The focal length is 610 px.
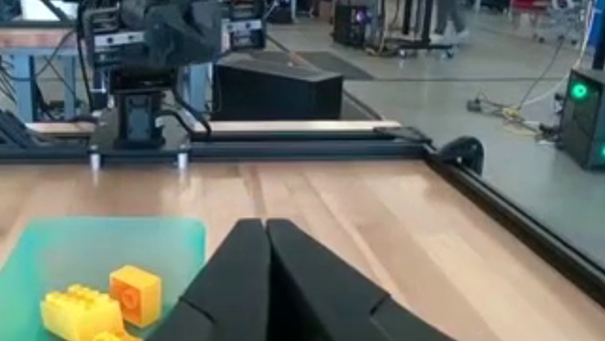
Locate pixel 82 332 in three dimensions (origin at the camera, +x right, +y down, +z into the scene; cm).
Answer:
(-14.3, 10.5, 38.7)

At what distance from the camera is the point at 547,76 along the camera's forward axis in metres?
4.968

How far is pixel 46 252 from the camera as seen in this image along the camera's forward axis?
0.425 meters

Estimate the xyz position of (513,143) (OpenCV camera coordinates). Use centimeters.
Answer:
(122.2, -16.7, 384.3)

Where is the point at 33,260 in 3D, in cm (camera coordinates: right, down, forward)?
(-18.8, 6.3, 40.8)

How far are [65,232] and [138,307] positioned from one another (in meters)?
0.086

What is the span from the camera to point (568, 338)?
466 mm

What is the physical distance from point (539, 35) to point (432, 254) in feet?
19.318

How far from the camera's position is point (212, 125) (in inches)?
34.66

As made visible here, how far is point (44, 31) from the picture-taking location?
6.070 feet

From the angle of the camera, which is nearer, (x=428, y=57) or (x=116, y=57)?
(x=116, y=57)

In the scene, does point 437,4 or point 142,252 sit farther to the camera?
point 437,4

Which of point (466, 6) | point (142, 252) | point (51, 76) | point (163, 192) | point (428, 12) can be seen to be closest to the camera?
point (142, 252)

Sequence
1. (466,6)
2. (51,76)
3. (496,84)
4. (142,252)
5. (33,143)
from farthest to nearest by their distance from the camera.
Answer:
(466,6) → (496,84) → (51,76) → (33,143) → (142,252)

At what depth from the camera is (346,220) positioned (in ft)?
2.068

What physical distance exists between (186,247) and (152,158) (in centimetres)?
31.8

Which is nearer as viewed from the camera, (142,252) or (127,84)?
(142,252)

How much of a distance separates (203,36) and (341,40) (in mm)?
5297

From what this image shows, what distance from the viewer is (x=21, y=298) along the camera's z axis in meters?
0.382

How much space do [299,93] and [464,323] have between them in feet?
6.783

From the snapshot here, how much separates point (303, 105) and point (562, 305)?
2.035 meters

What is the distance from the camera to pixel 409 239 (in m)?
0.602

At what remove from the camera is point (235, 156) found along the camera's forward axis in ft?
2.590
